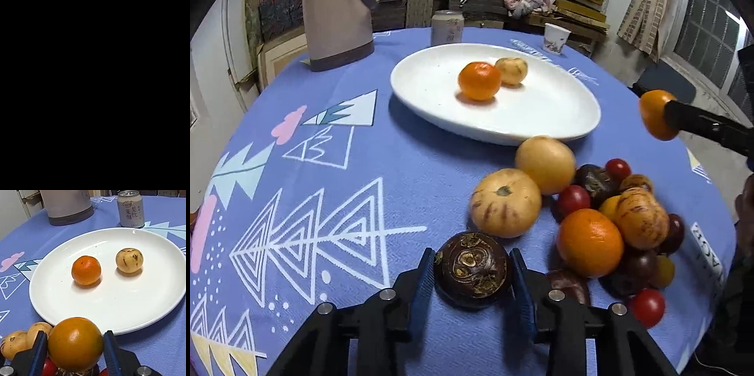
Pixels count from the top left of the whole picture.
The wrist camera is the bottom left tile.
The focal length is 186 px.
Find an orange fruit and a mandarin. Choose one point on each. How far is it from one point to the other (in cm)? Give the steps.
Orange fruit: pixel (75, 344), depth ≈ 10.9 cm
Mandarin: pixel (85, 270), depth ≈ 28.1 cm
Gap in the image plane ≈ 6.5 cm
Depth gap = 28.1 − 10.9 = 17.2 cm
Total distance = √(gap in the image plane² + depth gap²) = √(6.5² + 17.2²) = 18.4 cm
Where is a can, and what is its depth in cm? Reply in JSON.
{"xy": [131, 209], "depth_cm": 39.8}
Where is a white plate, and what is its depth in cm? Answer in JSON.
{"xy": [77, 309], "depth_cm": 27.3}
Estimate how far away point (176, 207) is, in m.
0.48
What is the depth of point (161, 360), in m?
0.19
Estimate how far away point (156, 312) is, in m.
0.22
